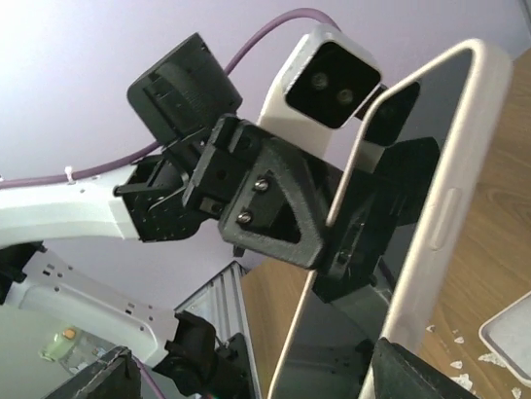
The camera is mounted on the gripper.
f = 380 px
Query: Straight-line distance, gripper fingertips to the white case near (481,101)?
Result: 9.3 cm
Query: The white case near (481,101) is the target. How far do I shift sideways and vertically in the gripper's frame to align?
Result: 6.2 cm right and 5.9 cm up
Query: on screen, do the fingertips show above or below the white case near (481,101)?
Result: below
